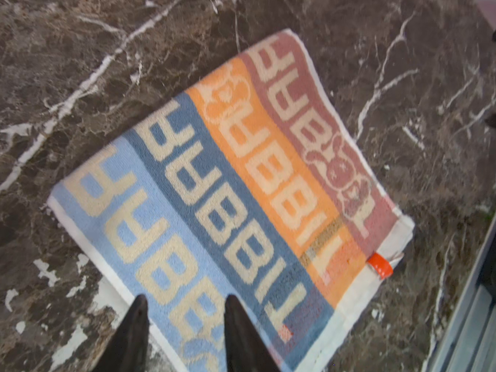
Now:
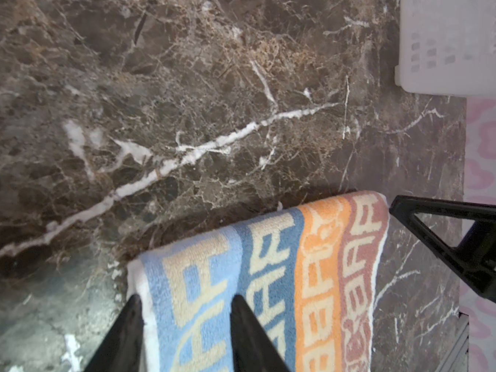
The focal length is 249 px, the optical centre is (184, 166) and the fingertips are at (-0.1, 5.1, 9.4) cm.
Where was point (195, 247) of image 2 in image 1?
[87, 162]
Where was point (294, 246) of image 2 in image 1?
[196, 121]
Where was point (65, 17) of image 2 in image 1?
out of view
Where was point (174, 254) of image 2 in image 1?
[72, 175]
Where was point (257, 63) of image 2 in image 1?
[84, 14]
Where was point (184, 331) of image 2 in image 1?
[104, 218]
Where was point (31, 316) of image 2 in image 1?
[3, 258]
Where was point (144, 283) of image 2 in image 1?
[53, 200]
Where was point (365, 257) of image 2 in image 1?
[303, 92]
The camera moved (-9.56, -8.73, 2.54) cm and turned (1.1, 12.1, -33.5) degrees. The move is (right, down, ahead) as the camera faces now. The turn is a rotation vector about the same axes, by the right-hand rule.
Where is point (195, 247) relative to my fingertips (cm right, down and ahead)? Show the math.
Match in image 1: (87, 162)
Lens distortion: small
Without the rotation = (87, 162) rotated by (-1.1, -12.1, 33.5) degrees = (43, 92)
Shift in y = 92 - 247 = -155 px
Pixels from centre = 92 - 166 = -74 px
Depth = (focal length * move down - pixels from centre * move ahead) / shift = (249 * (-8.73) - (-74) * 2.54) / (-155) = (-2173.77 - (-187.96)) / (-155) = -1985.81 / (-155) = 12.8 cm
Right of the camera: about 0.6 cm
Down from the camera: about 3.9 cm
Offset = (right, down, depth) - fingertips = (0.6, 3.9, 12.8) - (-0.1, 5.1, 9.4) = (0.7, -1.2, 3.4) cm
If I closed now, would that point be between the fingertips? no
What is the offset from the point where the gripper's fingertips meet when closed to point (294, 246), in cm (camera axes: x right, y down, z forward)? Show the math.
Match in image 1: (196, 121)
Lens distortion: small
Without the rotation = (196, 121) rotated by (-1.1, -12.1, 33.5) degrees = (168, 125)
Shift in x = 168 - 294 = -126 px
Pixels from centre = 168 - 184 = -16 px
Depth = (focal length * move right - pixels from centre * move ahead) / shift = (249 * (-9.56) - (-16) * 2.54) / (-126) = (-2380.44 - (-40.64)) / (-126) = -2339.8 / (-126) = 18.6 cm
Right of the camera: about 8.3 cm
Down from the camera: about 5.6 cm
Offset = (right, down, depth) - fingertips = (8.3, 5.6, 18.6) - (-0.1, 5.1, 9.4) = (8.4, 0.5, 9.2) cm
If I closed now, would that point be between the fingertips? no
